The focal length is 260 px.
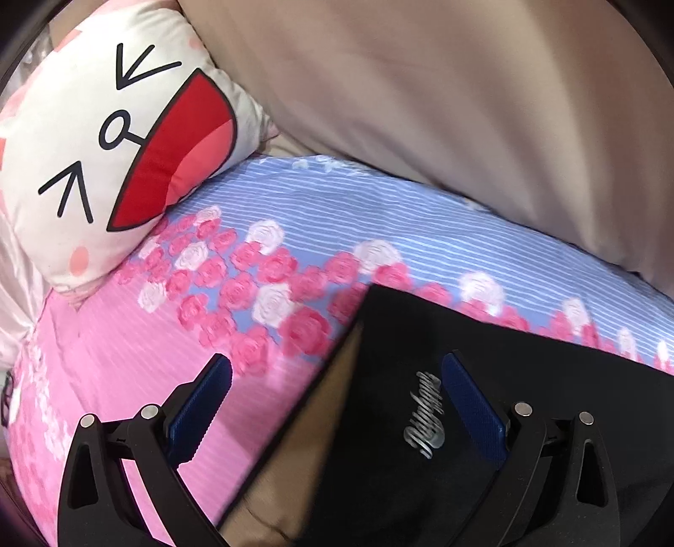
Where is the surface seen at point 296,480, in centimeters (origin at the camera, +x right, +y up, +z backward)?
(-2.4, -11.3, -11.4)

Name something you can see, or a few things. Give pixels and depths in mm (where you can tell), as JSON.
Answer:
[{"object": "silver script logo", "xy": [423, 420], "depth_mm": 124}, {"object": "beige duvet", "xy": [463, 104], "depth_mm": 136}, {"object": "cat-face pillow", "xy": [118, 139]}]

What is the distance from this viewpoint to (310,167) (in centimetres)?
27.7

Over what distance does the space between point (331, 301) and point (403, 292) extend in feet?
0.168

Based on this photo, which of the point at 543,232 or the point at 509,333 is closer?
the point at 509,333

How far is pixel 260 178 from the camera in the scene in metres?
0.280

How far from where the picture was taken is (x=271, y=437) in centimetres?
13.0

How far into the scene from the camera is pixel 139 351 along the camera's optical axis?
16.4 centimetres

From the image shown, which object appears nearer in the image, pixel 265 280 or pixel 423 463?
pixel 423 463

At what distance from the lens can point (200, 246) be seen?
0.227m

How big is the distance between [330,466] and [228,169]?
1.113 feet

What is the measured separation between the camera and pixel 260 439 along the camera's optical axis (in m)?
0.130

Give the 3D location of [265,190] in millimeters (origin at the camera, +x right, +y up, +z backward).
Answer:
(-80, 99, -265)

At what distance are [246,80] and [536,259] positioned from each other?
345 mm

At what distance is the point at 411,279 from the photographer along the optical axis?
0.624 ft

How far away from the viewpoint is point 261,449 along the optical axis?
0.413 feet

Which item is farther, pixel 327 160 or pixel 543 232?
pixel 327 160

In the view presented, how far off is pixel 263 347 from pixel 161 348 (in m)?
0.091
